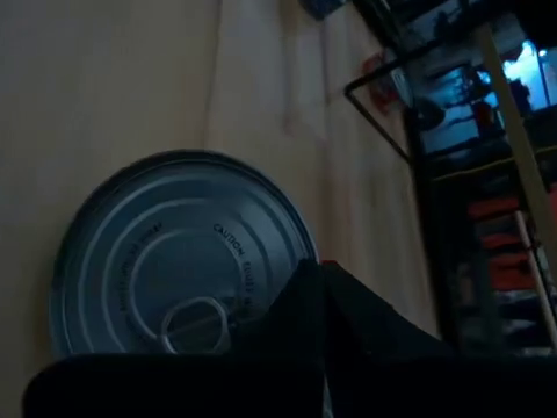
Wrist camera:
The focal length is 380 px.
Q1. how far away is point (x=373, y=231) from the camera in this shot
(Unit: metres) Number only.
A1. 0.332

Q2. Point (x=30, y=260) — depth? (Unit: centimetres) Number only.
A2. 11.7

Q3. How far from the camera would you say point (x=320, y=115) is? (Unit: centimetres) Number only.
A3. 31.6

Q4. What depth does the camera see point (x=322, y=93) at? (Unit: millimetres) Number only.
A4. 329

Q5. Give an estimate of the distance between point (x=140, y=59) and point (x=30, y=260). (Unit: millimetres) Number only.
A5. 106

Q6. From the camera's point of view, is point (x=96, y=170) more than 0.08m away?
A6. Yes.

